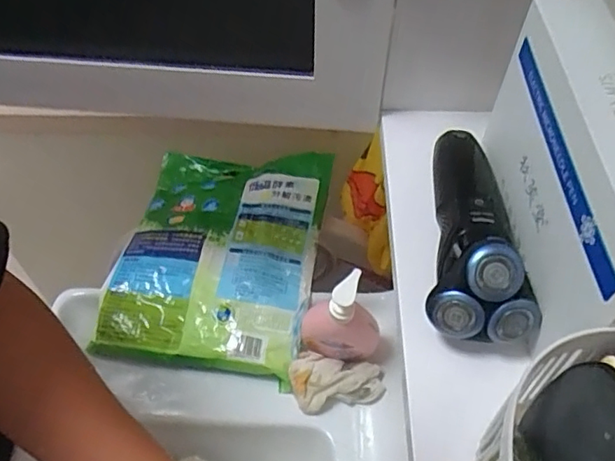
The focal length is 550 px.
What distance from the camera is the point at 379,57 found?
0.38 m

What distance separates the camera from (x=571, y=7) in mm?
305

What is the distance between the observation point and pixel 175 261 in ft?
2.26

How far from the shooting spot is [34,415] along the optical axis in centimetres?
41.7

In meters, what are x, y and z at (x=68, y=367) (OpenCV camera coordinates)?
(-0.190, 0.109, 0.439)

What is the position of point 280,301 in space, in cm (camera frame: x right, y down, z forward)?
(-3.2, 8.6, 67.1)

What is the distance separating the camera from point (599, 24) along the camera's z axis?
28.5 cm

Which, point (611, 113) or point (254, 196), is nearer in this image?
point (611, 113)

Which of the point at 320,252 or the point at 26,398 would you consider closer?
the point at 26,398

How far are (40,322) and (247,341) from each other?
0.846ft

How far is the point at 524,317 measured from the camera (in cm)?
28.8

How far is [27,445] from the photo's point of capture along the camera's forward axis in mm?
423

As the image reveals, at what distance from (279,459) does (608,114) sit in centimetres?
53.3

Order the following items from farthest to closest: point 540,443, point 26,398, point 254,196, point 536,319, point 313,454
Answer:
point 254,196
point 313,454
point 26,398
point 536,319
point 540,443

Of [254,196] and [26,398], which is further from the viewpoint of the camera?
[254,196]

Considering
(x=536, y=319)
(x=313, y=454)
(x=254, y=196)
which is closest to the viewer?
(x=536, y=319)

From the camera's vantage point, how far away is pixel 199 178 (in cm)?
81.3

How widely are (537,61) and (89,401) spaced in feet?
1.31

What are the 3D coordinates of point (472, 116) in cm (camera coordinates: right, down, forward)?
(12.6, -8.7, 42.4)

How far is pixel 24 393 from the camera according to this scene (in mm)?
413

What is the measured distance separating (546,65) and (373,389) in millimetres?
441

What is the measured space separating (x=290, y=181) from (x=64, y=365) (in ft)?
1.31

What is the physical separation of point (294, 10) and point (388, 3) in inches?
2.57
